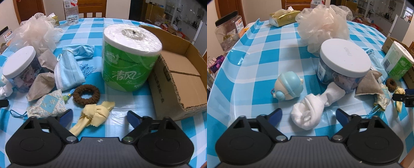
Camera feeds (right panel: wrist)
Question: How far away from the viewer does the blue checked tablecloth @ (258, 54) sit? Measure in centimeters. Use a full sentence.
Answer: From the lens, the blue checked tablecloth @ (258, 54) is about 23.9 centimeters away.

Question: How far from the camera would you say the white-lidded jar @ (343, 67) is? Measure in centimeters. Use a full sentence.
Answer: The camera is separated from the white-lidded jar @ (343, 67) by 13.0 centimeters.

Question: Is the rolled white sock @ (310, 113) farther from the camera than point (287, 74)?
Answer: No.

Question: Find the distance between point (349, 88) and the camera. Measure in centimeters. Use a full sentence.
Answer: The camera sees point (349, 88) at a depth of 17.4 centimeters.

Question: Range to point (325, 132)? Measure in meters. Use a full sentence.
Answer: Point (325, 132) is at a depth of 0.142 meters.

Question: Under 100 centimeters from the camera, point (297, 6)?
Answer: Yes.

